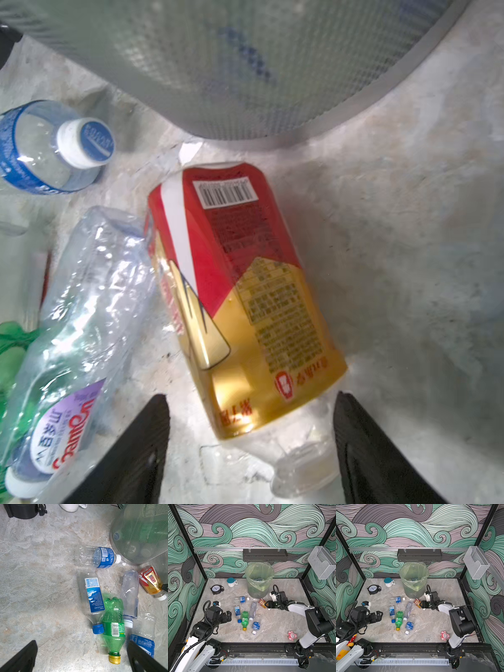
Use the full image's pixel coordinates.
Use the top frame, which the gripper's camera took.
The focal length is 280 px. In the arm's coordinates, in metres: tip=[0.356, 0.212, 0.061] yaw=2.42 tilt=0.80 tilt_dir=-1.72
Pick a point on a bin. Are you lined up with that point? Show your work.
Bin: pixel (228, 66)
Going straight down, the gripper lands at: (246, 409)
Gap right in the picture ~ 0.003 m
Gap up in the picture ~ 0.108 m
Picture right, in the arm's axes = (cos(yaw), sin(yaw)) = (cos(2.42), sin(2.42)) = (-0.751, 0.661)
Picture up, in the arm's axes = (-sin(yaw), cos(yaw)) = (-0.661, -0.751)
Move = gap right * picture right + gap up * picture up = 0.003 * (-0.751, 0.661) + 0.108 * (-0.661, -0.751) = (-0.074, -0.079) m
New position = tip + move = (0.356, 0.212) + (-0.074, -0.079) = (0.282, 0.133) m
Length of the move = sqrt((-0.074)**2 + (-0.079)**2) = 0.108 m
Lined up (within 0.02 m)? 0.108 >= 0.02, so no
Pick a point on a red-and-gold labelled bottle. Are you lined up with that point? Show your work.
Red-and-gold labelled bottle: pixel (241, 284)
Going straight down, the gripper lands at: (246, 409)
Gap right in the picture ~ 0.002 m
Gap up in the picture ~ 0.038 m
Picture right, in the arm's axes = (cos(yaw), sin(yaw)) = (cos(2.42), sin(2.42)) = (-0.751, 0.661)
Picture up, in the arm's axes = (-sin(yaw), cos(yaw)) = (-0.661, -0.751)
Move = gap right * picture right + gap up * picture up = 0.002 * (-0.751, 0.661) + 0.038 * (-0.661, -0.751) = (-0.027, -0.027) m
New position = tip + move = (0.356, 0.212) + (-0.027, -0.027) = (0.329, 0.185) m
Length of the move = sqrt((-0.027)**2 + (-0.027)**2) = 0.038 m
Lined up (within 0.02 m)? 0.038 >= 0.02, so no
